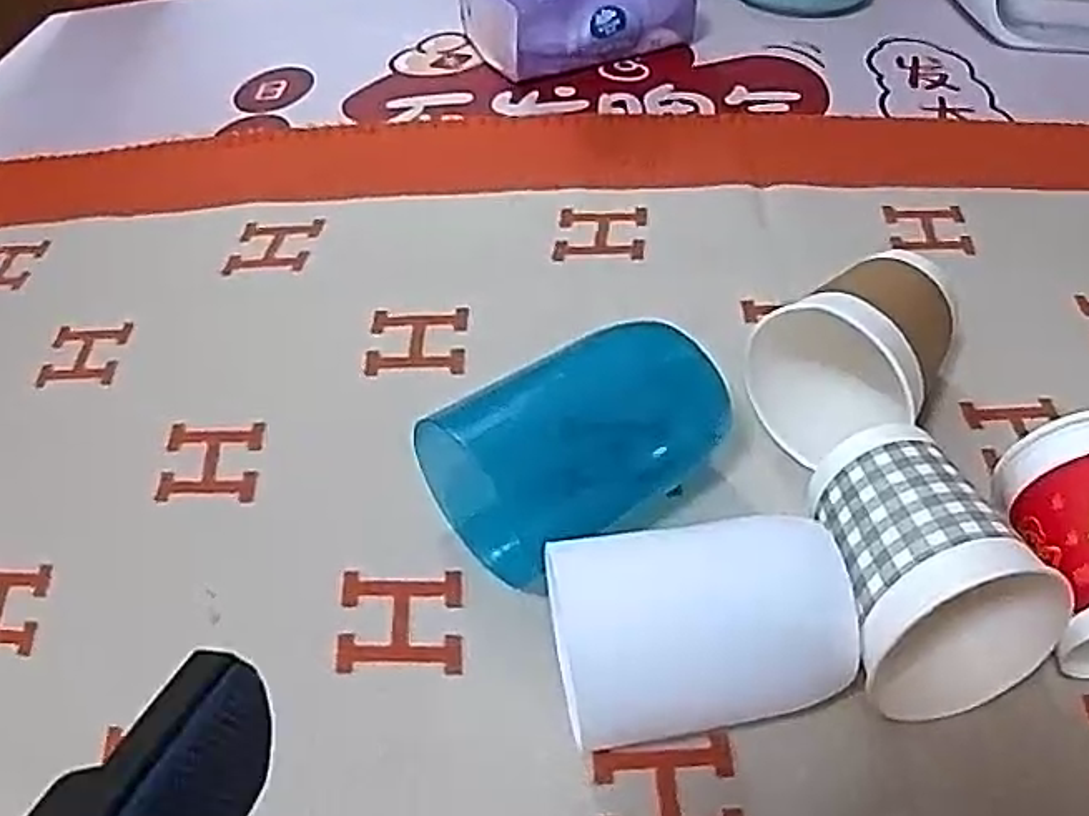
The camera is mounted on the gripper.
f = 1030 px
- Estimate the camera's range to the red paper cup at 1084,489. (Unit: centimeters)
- Close to 32.5 cm.
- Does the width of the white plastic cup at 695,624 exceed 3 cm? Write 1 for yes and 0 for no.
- 1
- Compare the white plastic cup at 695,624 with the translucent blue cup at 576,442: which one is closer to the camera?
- The white plastic cup is closest.
